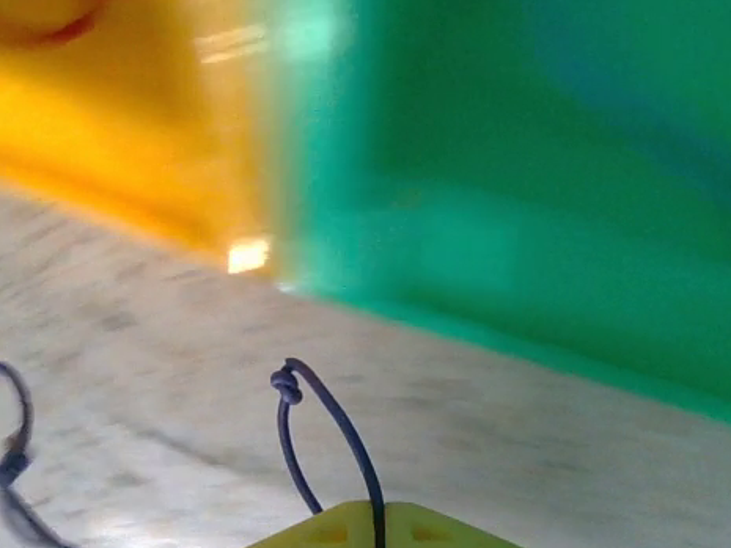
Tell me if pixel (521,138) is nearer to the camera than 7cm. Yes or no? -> no
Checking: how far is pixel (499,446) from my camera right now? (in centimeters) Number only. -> 12.4
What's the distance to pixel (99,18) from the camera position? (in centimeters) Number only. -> 14.0
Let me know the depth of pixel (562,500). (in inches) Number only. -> 4.8
